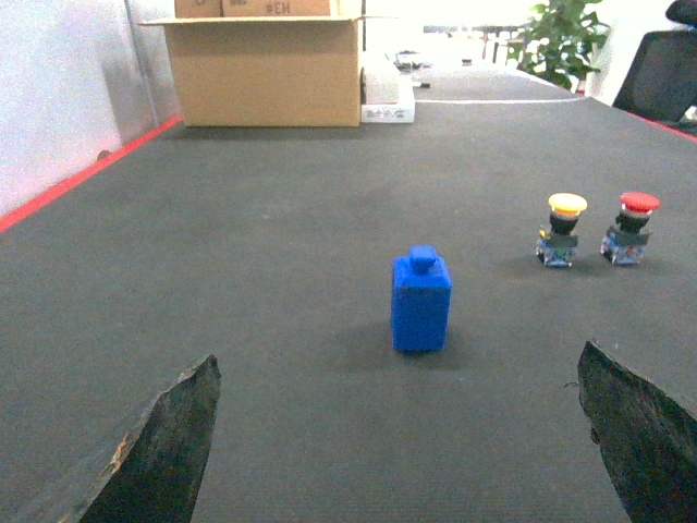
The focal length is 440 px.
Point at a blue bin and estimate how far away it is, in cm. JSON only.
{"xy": [422, 286], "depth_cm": 35.9}
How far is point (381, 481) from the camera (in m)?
0.294
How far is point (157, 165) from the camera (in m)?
0.886
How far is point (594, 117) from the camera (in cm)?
122.2
